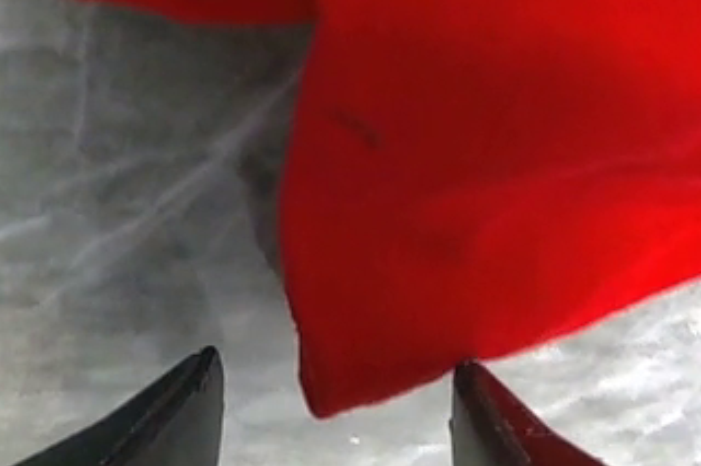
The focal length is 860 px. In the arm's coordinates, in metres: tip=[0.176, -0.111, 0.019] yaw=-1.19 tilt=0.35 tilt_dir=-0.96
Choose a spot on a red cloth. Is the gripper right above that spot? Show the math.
Red cloth: pixel (667, 12)
Going straight down, the gripper lands at: (334, 373)
Error right in the picture ≈ 0.052 m
Error up in the picture ≈ 0.059 m
Picture right, in the arm's axes = (cos(yaw), sin(yaw)) = (cos(-1.19), sin(-1.19)) = (0.372, -0.928)
Picture up, in the arm's axes = (-sin(yaw), cos(yaw)) = (0.928, 0.372)
Move = error right × picture right + error up × picture up = 0.052 × (0.372, -0.928) + 0.059 × (0.928, 0.372) = (0.074, -0.026) m
Goal = tip + move = (0.176, -0.111) + (0.074, -0.026) = (0.250, -0.137) m
Distance to move = √(0.074² + (-0.026)²) = 0.078 m
Lined up (within 0.02 m)? 0.078 ≥ 0.02, so no
